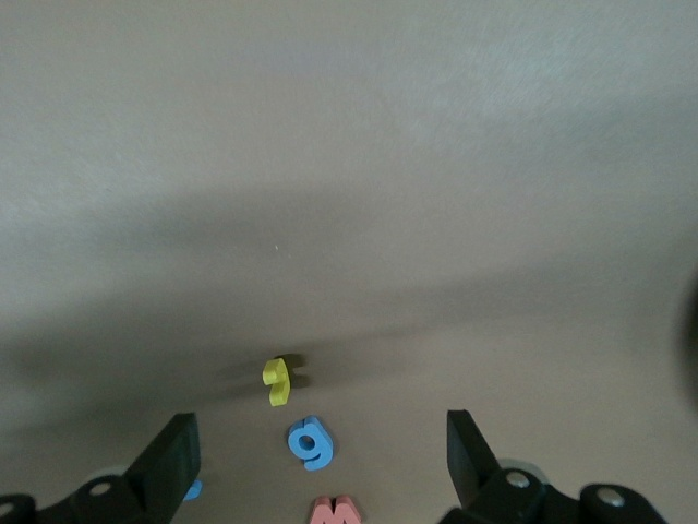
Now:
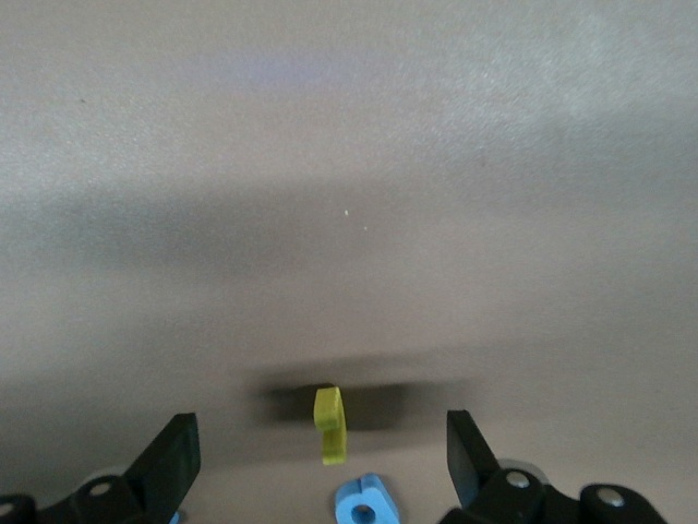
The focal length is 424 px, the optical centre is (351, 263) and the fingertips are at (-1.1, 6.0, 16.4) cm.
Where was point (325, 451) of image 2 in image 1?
[272, 398]
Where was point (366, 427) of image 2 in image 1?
[304, 380]
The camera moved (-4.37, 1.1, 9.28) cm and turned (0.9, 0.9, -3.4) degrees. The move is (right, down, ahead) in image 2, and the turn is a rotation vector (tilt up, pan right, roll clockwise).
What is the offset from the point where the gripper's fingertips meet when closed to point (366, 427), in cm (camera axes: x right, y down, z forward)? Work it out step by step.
Match in image 1: (304, 380)
Lens distortion: small
Without the rotation = (304, 380) rotated by (-0.9, -0.9, 3.4) degrees = (290, 384)
Disparity in x = 290 − 366 = -76 px
Pixels from centre = 290 − 351 = -61 px
Depth = (focal length × move right − pixels from centre × move ahead) ÷ disparity = (424 × (-4.37) − (-61) × 9.28) ÷ (-76) = (-1852.88 − (-566.08)) ÷ (-76) = -1286.8 ÷ (-76) = 16.9 cm
Right of the camera = (x − centre x) × depth ÷ focal length = (366 − 351) × 16.9 ÷ 424 = 0.6 cm
Down from the camera = (y − centre y) × depth ÷ focal length = (427 − 263) × 16.9 ÷ 424 = 6.5 cm
Offset = (right, down, depth) − fingertips = (0.6, 6.5, 16.9) − (-1.1, 6.0, 16.4) = (1.7, 0.5, 0.5) cm
Between the fingers? yes
